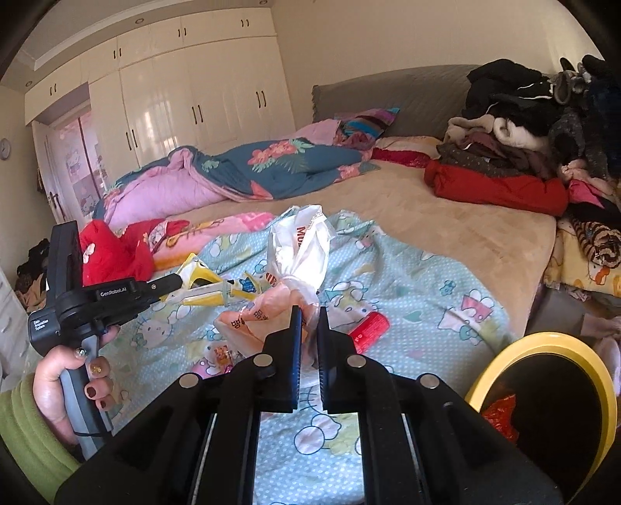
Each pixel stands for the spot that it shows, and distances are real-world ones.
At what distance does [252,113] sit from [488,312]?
3.064m

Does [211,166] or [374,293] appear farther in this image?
[211,166]

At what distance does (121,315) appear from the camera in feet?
0.653

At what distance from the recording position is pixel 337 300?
37.1cm

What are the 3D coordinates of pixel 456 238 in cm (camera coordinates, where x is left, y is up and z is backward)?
(-33.4, 3.7, -46.5)

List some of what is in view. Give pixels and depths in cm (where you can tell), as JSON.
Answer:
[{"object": "blue floral quilt", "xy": [271, 163], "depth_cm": 93.4}, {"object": "red cylinder", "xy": [369, 330], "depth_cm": 27.3}, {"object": "red garment", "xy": [113, 248], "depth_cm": 51.0}, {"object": "yellow-rimmed black bin", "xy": [543, 407]}, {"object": "wrapper", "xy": [205, 285], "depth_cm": 25.3}]

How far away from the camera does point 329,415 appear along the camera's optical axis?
0.687 ft

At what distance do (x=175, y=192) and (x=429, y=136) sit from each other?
1478 mm

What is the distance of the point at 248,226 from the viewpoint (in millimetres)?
648

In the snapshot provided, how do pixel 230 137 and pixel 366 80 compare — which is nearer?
pixel 366 80

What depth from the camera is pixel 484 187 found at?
56.7 centimetres

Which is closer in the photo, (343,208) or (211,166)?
(343,208)

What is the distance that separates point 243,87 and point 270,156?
7.183 feet

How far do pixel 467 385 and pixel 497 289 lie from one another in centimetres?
20.0

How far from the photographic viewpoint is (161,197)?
1.005 meters

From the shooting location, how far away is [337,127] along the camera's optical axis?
4.489 ft

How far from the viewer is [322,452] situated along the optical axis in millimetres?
174

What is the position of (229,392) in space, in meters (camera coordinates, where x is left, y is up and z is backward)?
(0.024, -0.042, -0.061)
